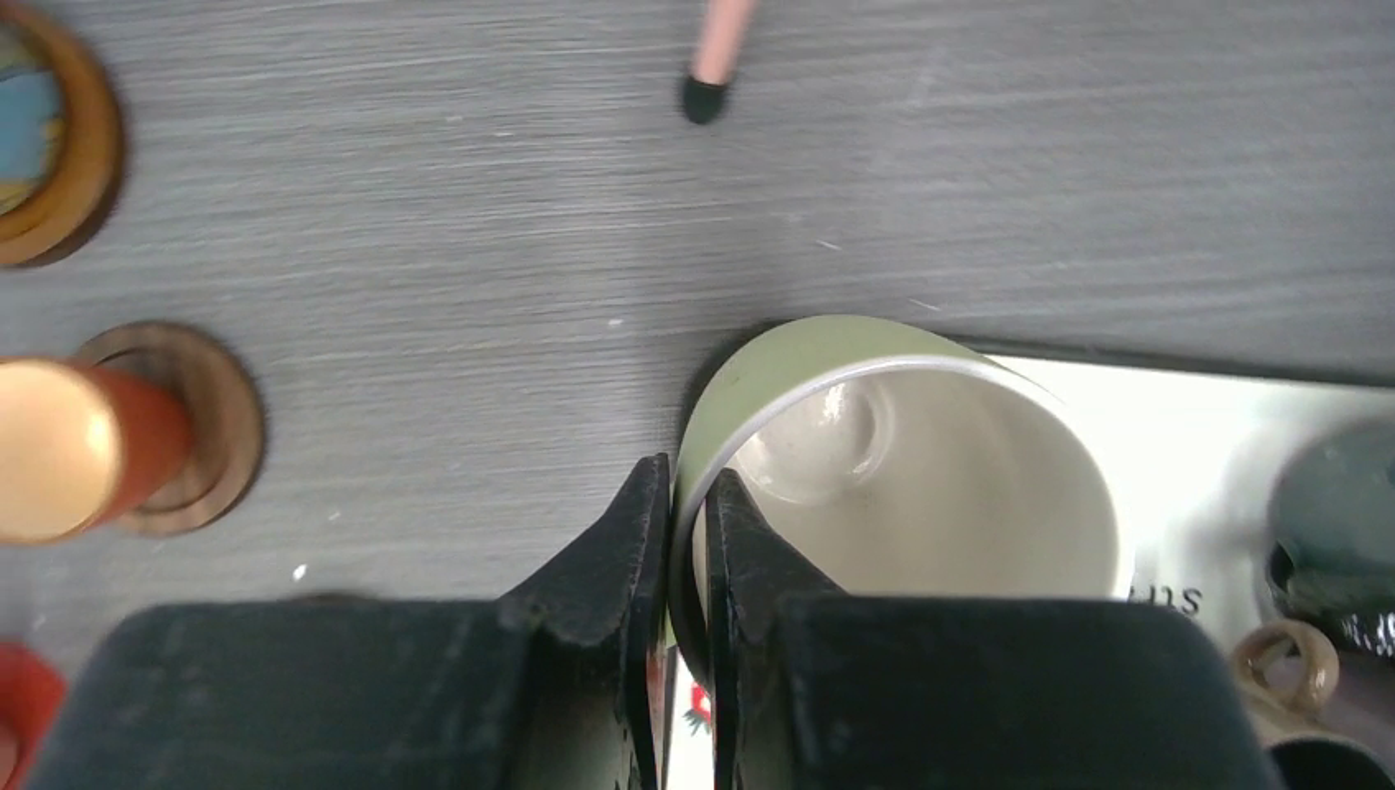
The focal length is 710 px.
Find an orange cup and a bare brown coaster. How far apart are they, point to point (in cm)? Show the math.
Orange cup: at (94, 427), depth ≈ 23.9 cm
Bare brown coaster: at (171, 354), depth ≈ 29.2 cm
Gap across the image ≈ 3.1 cm
Depth gap = 29.2 − 23.9 = 5.3 cm
Total distance = √(gap across the image² + depth gap²) = √(3.1² + 5.3²) = 6.1 cm
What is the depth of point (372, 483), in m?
0.303
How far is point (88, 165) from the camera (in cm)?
28.3
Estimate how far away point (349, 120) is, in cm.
29.5
